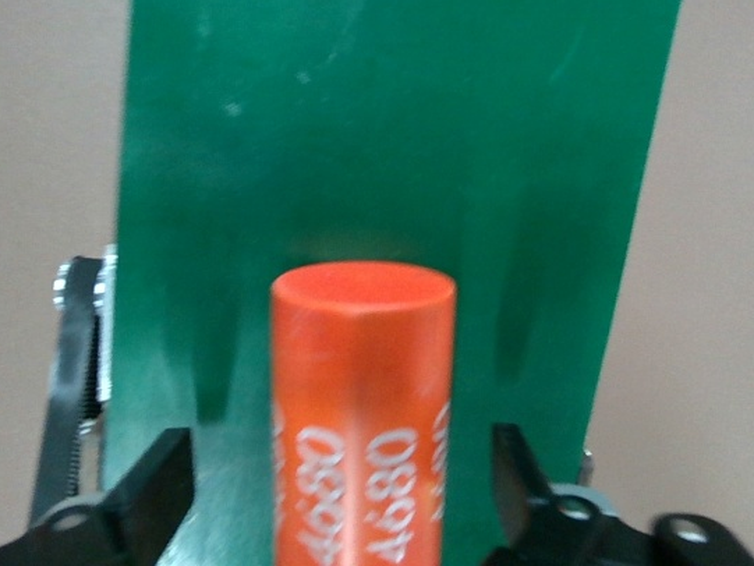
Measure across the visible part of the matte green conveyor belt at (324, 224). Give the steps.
True size ≈ 14.5 cm
Edges: (119, 213), (628, 241)
Size in the image = √((628 − 119)² + (241 − 213)²) = 510 px
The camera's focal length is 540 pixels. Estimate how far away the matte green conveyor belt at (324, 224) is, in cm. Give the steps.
Distance from the camera = focal length × true size ÷ size in the image = 540 × 14.5 ÷ 510 = 15.4 cm
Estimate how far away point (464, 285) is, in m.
0.158
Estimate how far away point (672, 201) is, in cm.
24.2
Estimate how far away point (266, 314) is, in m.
0.155
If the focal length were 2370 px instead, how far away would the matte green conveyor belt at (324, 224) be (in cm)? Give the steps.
Distance from the camera = focal length × true size ÷ size in the image = 2370 × 14.5 ÷ 510 = 67.4 cm
